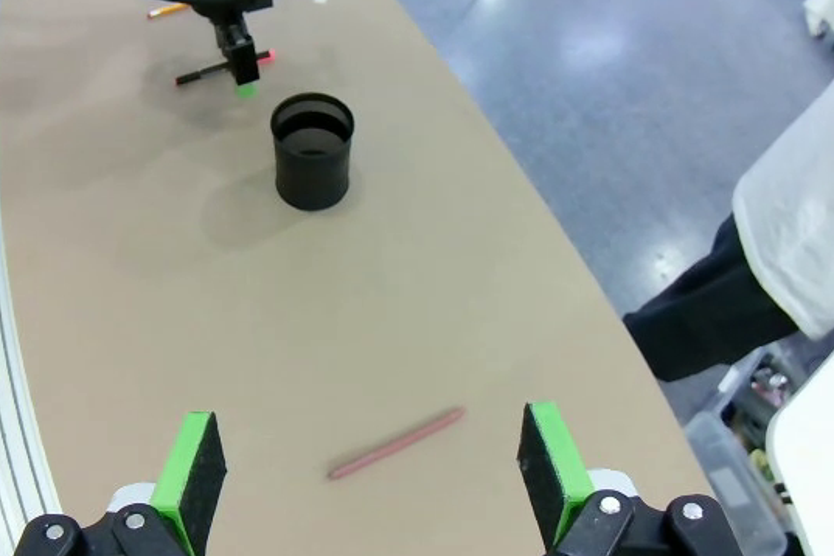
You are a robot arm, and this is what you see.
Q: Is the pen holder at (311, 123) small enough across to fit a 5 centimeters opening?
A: No.
